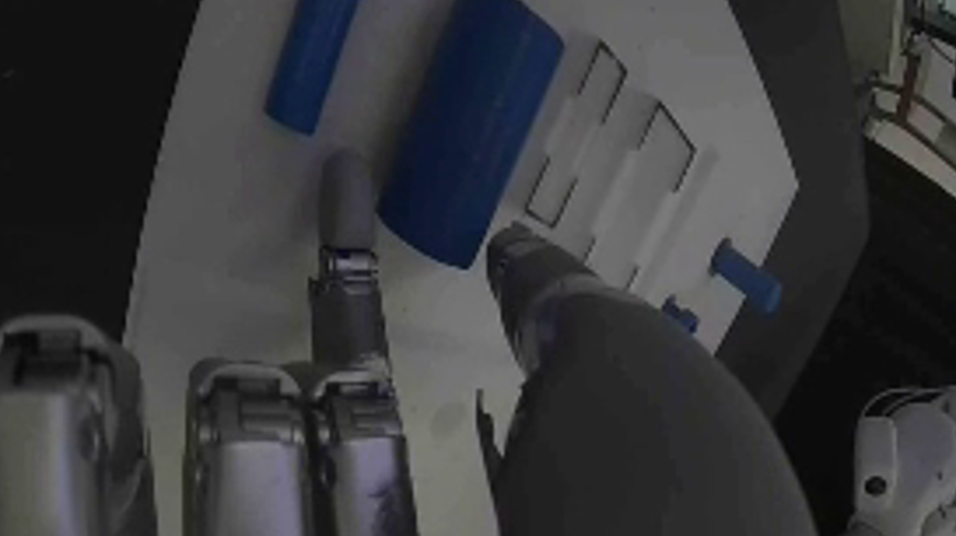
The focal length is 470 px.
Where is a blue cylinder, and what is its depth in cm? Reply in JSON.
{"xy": [492, 71], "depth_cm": 11.1}
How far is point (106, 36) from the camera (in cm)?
9.3
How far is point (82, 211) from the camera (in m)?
0.108
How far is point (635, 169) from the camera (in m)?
0.168
